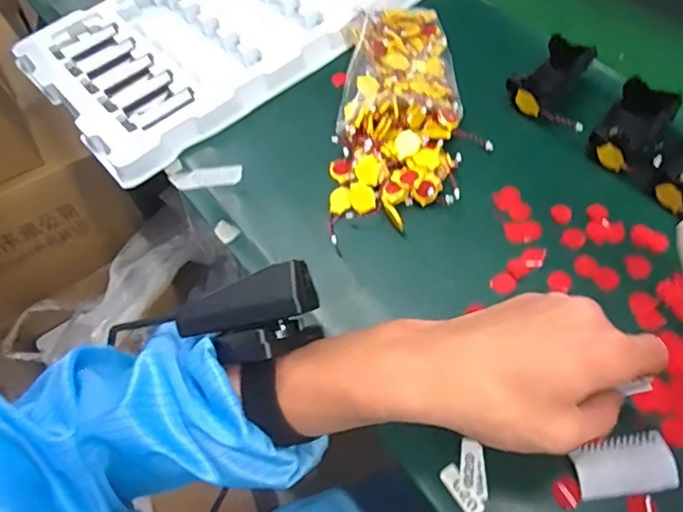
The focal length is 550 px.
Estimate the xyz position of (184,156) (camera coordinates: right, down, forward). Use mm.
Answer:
(-137, -89, 506)

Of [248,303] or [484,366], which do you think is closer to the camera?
[484,366]

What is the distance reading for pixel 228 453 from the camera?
290 millimetres

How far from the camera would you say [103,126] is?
516 millimetres

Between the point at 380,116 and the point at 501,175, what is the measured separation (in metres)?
0.11

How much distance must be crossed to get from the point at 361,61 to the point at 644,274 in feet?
0.98

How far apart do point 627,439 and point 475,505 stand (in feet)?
0.32

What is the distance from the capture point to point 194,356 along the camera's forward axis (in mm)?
289

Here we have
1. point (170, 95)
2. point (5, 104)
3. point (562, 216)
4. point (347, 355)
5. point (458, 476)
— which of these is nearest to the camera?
point (347, 355)

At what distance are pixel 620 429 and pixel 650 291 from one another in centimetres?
10.3

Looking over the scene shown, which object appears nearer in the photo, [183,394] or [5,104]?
[183,394]

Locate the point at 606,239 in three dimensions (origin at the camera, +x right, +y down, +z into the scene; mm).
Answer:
(197, -12, 387)

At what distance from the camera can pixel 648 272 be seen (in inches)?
14.38

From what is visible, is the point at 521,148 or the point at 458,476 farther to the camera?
the point at 521,148

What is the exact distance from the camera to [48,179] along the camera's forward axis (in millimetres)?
822

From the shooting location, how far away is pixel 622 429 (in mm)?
314

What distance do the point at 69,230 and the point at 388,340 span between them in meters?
0.76

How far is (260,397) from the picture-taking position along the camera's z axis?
0.30 meters

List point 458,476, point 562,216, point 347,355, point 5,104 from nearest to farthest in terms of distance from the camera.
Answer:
point 347,355, point 458,476, point 562,216, point 5,104

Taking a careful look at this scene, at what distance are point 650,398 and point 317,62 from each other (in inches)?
16.13

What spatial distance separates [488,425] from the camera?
0.818 feet

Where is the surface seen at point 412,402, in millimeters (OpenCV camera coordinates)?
(34, 69, 257)

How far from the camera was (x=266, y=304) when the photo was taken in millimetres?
289
